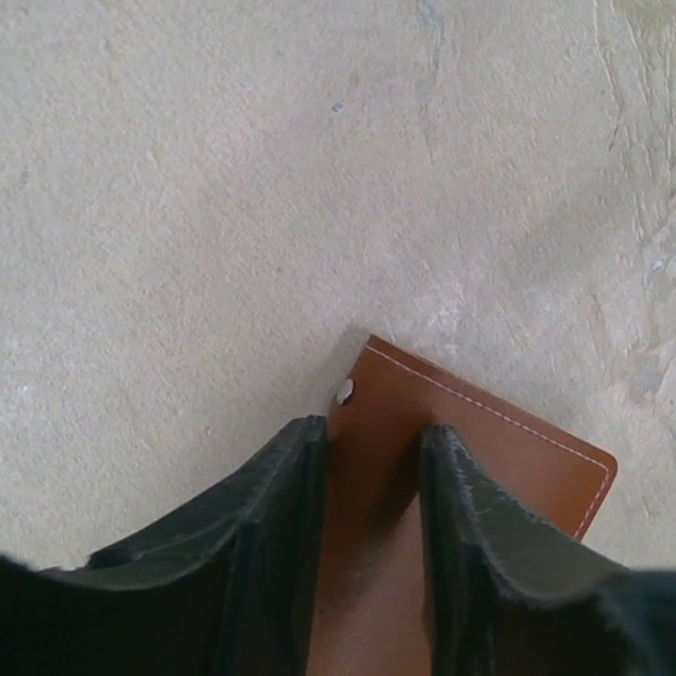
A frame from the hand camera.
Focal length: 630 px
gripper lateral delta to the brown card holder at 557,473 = 5 centimetres to the right
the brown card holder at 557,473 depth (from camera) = 16 centimetres
